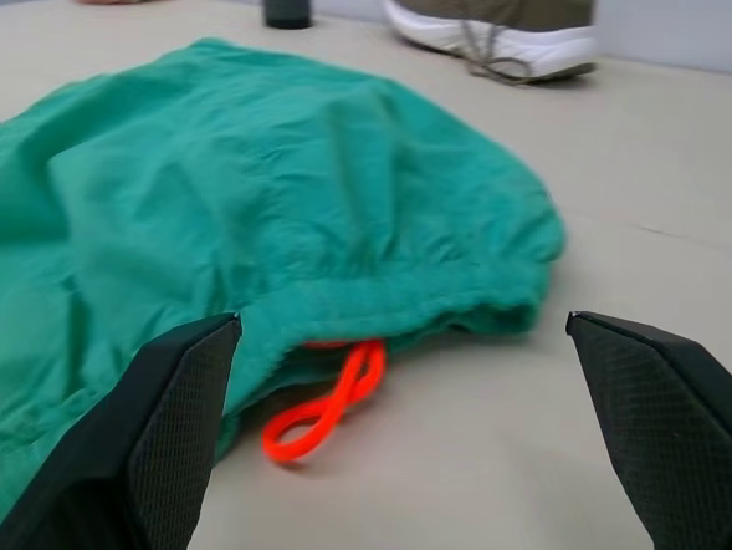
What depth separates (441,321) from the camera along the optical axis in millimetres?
173

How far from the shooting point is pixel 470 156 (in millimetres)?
258

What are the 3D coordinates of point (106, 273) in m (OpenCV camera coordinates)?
(-0.094, -0.001, 0.174)

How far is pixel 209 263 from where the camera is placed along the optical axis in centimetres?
17.0

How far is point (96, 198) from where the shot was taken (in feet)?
0.646

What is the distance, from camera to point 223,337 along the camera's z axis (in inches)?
3.53

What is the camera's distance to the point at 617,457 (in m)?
0.084

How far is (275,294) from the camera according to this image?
6.64 inches

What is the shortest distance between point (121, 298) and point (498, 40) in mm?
426

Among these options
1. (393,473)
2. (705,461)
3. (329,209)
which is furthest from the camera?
(329,209)

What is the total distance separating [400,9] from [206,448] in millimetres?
562

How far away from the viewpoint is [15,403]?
0.143 metres

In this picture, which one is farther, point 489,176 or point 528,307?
point 489,176

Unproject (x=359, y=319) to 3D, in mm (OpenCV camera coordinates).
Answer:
(-2, 15, 162)

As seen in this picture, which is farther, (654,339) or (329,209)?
(329,209)

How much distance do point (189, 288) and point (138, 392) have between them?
0.348ft

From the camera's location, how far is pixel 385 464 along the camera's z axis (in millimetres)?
143

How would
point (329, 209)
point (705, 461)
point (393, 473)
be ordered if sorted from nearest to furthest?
point (705, 461)
point (393, 473)
point (329, 209)

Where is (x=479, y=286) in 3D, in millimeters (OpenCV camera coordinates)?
(42, 4, 180)

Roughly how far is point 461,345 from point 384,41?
48.6 centimetres

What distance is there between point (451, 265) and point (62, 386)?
13.9 centimetres

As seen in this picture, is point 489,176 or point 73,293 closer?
point 73,293

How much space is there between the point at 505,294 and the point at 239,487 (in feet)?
0.362
